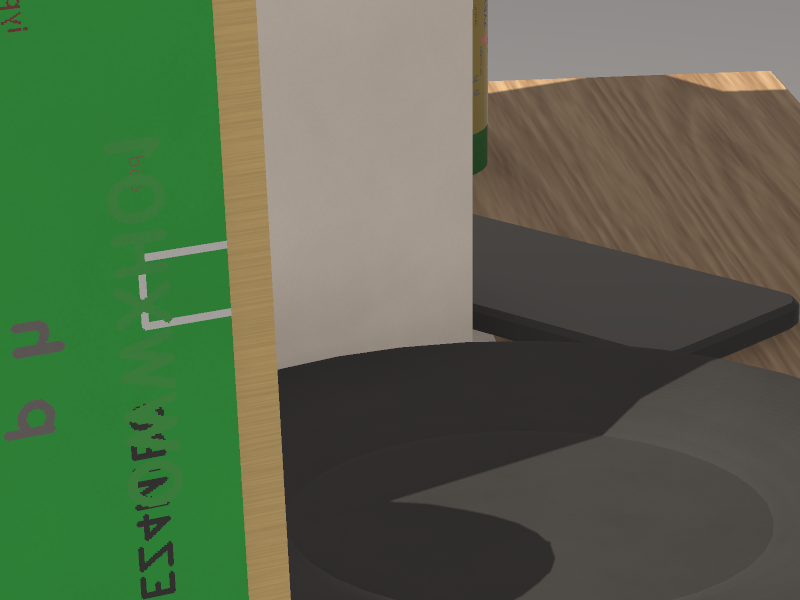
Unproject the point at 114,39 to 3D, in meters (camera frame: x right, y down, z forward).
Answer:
(-0.051, -0.047, 0.606)

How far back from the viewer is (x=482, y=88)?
119.0 centimetres

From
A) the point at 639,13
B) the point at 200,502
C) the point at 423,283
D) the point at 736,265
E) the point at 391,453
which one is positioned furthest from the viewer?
the point at 639,13

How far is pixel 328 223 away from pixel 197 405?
1.105 feet

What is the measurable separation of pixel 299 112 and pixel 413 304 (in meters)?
0.08

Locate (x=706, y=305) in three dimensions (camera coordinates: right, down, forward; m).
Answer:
(0.094, 0.002, 1.026)

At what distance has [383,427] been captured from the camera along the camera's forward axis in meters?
0.93

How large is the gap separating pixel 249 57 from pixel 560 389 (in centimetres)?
34.6

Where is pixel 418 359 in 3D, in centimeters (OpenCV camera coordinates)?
(0.5, 1.7, 96.6)

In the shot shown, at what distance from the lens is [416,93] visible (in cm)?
97.1

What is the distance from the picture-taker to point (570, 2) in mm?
5320

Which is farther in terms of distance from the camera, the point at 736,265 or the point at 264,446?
the point at 736,265

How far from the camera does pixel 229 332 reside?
629 mm

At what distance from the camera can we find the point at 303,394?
94.2 centimetres

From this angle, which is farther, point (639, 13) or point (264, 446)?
point (639, 13)

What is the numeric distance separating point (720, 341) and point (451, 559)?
0.587ft

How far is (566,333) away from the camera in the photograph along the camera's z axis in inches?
39.57

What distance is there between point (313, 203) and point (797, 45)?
415.6 cm

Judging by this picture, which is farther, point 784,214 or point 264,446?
point 784,214

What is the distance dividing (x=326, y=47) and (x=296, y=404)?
0.10 metres

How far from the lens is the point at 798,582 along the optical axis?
818 millimetres

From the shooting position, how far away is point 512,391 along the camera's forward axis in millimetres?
950

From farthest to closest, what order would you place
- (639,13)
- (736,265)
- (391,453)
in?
(639,13)
(736,265)
(391,453)
